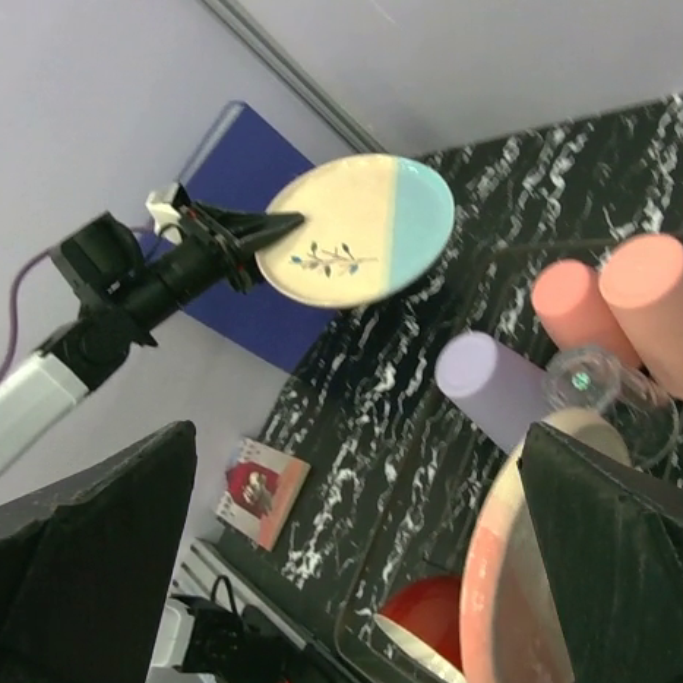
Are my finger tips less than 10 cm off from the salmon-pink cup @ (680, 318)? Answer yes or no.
No.
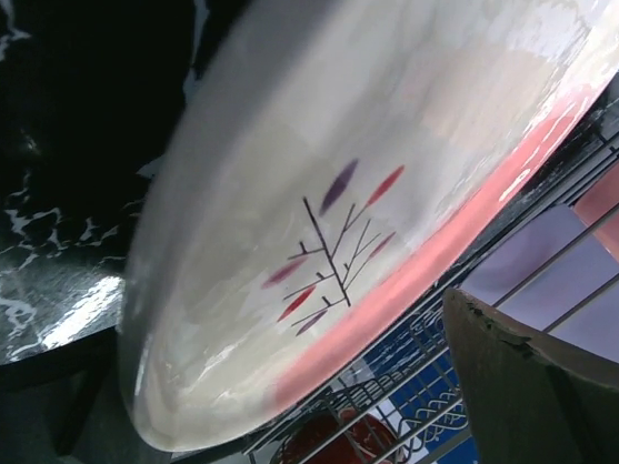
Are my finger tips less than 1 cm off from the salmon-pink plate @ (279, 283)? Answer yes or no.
No.
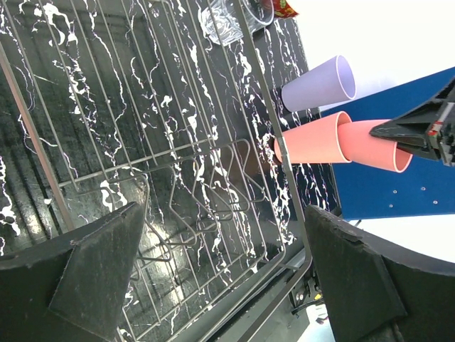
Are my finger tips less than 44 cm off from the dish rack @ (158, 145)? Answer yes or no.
Yes.
